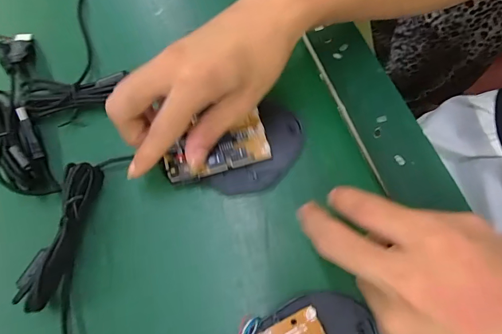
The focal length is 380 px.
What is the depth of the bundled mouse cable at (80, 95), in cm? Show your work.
Endpoints: (22, 85), (126, 75)
Physical span ≈ 8.6 cm
Apparent span = √((126 − 22)² + (85 − 75)²) = 104 px
Distance from the camera = focal length × physical span / apparent span = 380 × 8.6 / 104 = 31.4 cm
